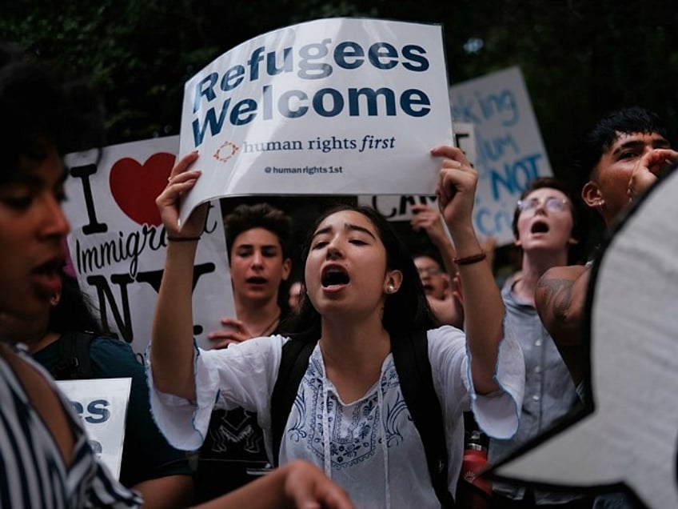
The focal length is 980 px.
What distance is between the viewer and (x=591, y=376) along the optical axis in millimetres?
1858

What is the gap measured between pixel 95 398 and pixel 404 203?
2712 millimetres

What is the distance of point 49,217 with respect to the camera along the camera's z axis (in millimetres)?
1710

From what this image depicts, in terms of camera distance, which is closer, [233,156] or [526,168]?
[233,156]

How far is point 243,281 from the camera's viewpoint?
4379 millimetres

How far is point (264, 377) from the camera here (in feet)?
9.89

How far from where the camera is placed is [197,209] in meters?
2.88

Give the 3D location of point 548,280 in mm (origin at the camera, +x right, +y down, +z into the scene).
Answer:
(660, 82, 3104)

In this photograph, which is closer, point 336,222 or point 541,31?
point 336,222

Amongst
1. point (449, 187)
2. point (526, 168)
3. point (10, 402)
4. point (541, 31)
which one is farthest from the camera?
point (541, 31)

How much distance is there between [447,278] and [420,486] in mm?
2733

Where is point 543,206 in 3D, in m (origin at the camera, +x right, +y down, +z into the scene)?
(0.95, -0.22, 4.56)

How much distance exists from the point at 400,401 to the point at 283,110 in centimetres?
93

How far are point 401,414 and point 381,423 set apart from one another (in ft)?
0.21

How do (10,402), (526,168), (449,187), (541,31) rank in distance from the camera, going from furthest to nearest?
(541,31) → (526,168) → (449,187) → (10,402)

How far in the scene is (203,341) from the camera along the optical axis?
13.0 ft

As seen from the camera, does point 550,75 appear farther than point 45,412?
Yes

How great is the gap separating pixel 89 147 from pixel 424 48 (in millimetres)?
1334

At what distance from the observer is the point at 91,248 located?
3963mm

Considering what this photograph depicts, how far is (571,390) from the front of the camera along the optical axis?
148 inches

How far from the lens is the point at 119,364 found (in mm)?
3051

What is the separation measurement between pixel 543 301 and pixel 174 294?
1.14 meters

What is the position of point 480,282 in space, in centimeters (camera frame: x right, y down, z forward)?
(38, 8, 266)
